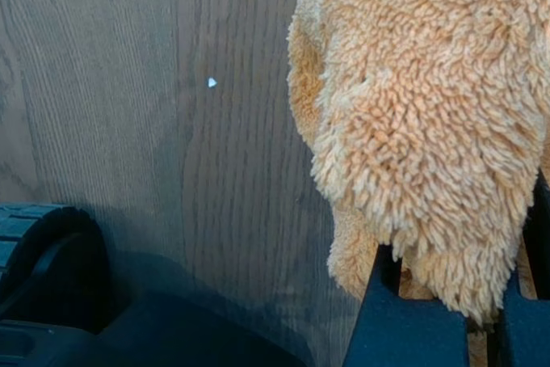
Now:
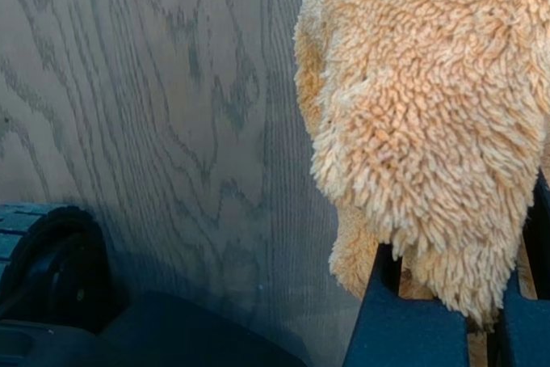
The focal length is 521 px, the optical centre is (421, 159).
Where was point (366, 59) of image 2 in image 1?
moved
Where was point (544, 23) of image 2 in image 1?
moved
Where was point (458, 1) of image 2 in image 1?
moved
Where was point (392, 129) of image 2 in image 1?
moved
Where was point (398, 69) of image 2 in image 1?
moved
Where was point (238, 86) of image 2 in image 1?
out of view
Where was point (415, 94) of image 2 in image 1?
moved
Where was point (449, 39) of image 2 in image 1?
moved
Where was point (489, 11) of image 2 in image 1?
moved
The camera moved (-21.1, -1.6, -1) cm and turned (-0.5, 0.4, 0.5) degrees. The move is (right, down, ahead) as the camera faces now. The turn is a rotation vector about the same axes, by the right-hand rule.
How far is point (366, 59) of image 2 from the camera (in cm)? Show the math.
Match in image 1: it moved, so can't triangulate
Depth by eye ≈ 9.2 cm
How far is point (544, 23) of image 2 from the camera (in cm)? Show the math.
Match in image 1: it moved, so can't triangulate
Depth by eye ≈ 8.8 cm
